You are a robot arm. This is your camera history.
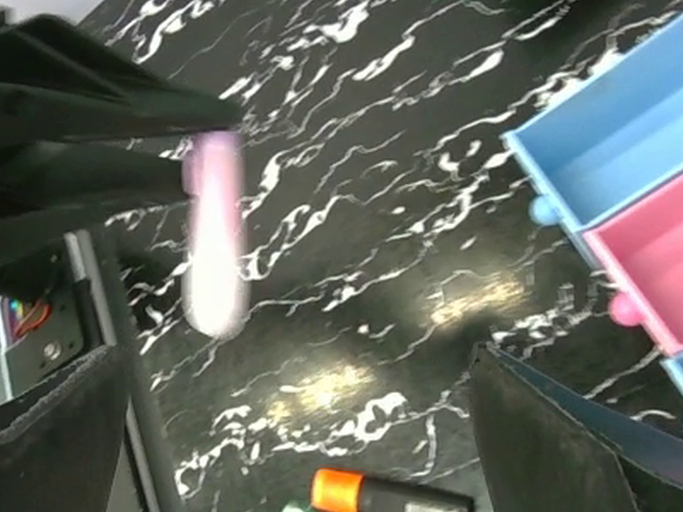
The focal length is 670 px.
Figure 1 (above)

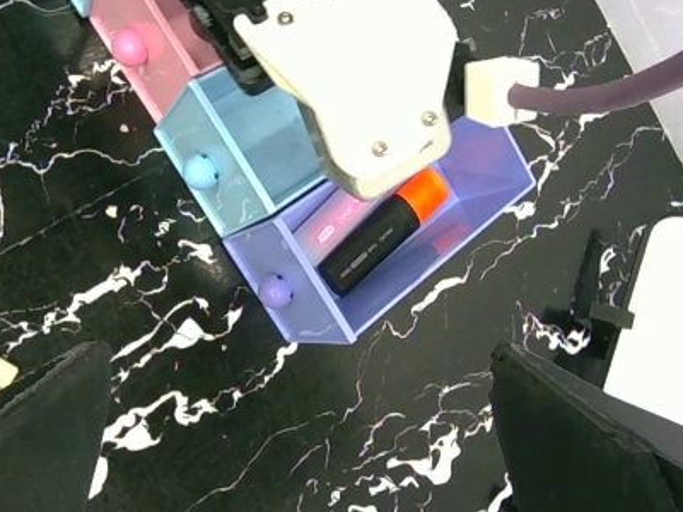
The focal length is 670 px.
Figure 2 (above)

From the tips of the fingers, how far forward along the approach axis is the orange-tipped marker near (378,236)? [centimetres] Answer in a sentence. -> Along the tool axis, the orange-tipped marker near (378,236) sits beyond the tool tip by 20.6 cm.
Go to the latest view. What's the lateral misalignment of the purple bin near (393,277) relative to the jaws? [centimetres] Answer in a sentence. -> The arm's lateral step to align the jaws with the purple bin near (393,277) is 5.8 cm to the right.
